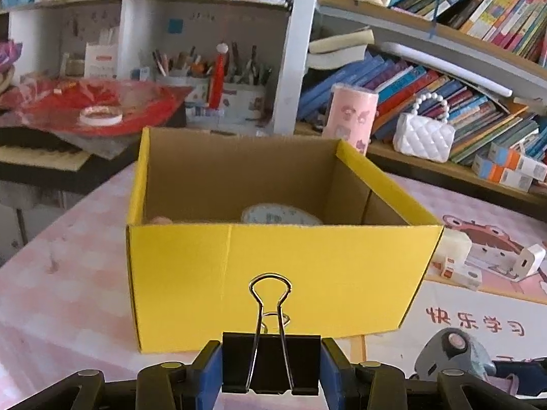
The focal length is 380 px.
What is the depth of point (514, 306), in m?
0.414
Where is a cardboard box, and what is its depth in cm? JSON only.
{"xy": [355, 271], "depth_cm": 28.4}
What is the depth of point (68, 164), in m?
0.525
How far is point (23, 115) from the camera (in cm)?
57.0
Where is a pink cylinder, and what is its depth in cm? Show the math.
Pixel: (350, 117)
Edge pixels: (327, 113), (373, 123)
Span in pixels = √((373 - 327)² + (123 - 113)²) = 47 px
Real span ≈ 7.9 cm
Distance = focal length × real span / span in pixels = 380 × 7.9 / 47 = 63.9 cm
